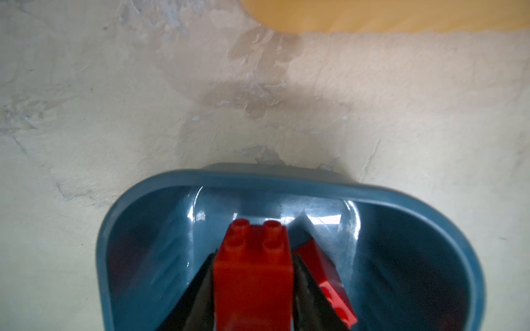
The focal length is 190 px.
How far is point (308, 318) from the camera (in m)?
0.064
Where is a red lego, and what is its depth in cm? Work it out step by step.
Location: (252, 263)
Endpoints: (213, 275), (293, 275)
Apparent size = 293 - 213 = 80 px
Actual size: about 3.2 cm
Depth = focal length * actual size / apparent size = 190 * 3.2 / 80 = 7.6 cm
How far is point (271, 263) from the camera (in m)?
0.077
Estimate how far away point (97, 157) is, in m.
0.152
